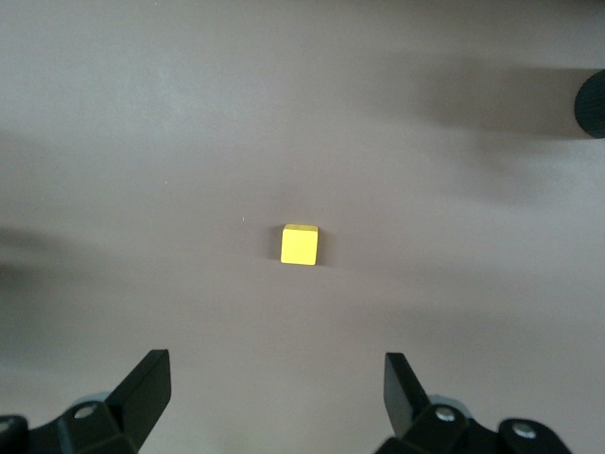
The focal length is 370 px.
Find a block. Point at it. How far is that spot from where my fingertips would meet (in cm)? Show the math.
Where the fingertips would meet: pixel (280, 361), depth ≈ 16.4 cm
Block: pixel (301, 246), depth ≈ 51.6 cm
Forward = object depth - fingertip depth = 51.6 - 16.4 = 35.2 cm
Right of the fingertips ≈ 0.5 cm
Down from the fingertips ≈ -3.5 cm
Straight-line distance = √(forward² + right² + down²) = √(35.2² + 0.5² + (-3.5)²) = 35.4 cm
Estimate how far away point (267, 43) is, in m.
0.524
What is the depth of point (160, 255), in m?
0.585
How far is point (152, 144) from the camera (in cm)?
55.5
